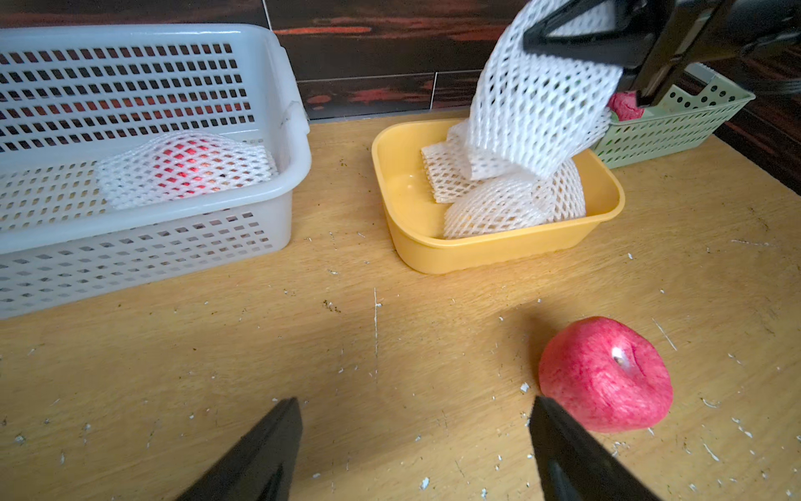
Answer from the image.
Find the displacement vector from the gripper fingertips to the red apple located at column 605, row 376, in centimetres, with components along the camera axes, x forward, y right, z up.
(8.3, 12.3, -2.3)
